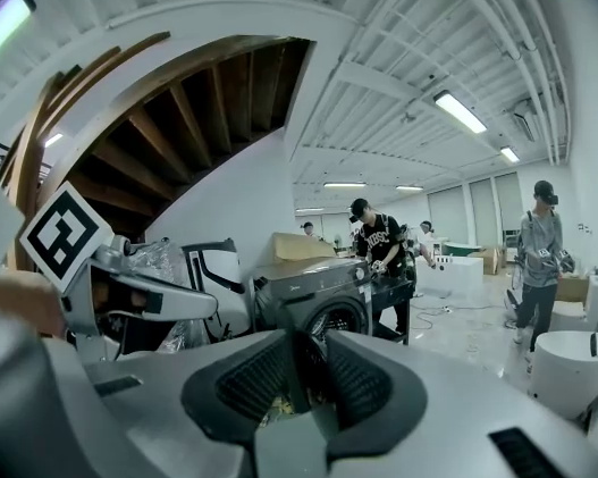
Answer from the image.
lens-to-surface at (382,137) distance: 2.54 meters
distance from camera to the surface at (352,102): 1.71 meters
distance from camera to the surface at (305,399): 0.68 meters
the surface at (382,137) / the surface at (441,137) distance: 1.21 meters
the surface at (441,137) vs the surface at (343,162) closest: The surface at (441,137)
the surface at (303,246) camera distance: 1.51 meters
